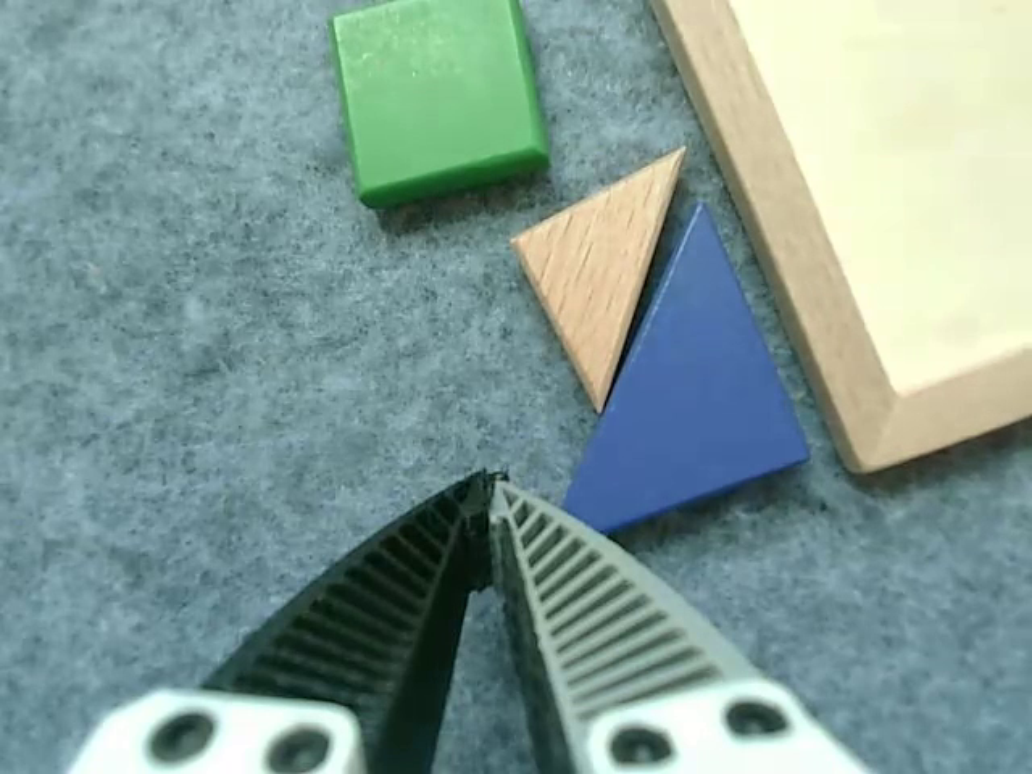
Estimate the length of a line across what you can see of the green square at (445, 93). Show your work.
Actual span ≈ 3.4 cm
Opposite edges: (345, 111), (533, 78)
Span in the image = √((533 − 345)² + (111 − 78)²) = 191 px
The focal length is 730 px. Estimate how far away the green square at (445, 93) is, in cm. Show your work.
Distance from the camera = focal length × actual span ÷ span in the image = 730 × 3.4 ÷ 191 = 13.0 cm
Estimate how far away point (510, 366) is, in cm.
13.4
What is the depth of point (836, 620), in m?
0.124
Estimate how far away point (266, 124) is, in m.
0.142
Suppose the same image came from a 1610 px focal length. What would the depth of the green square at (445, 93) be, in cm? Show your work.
Distance from the camera = focal length × actual span ÷ span in the image = 1610 × 3.4 ÷ 191 = 28.7 cm
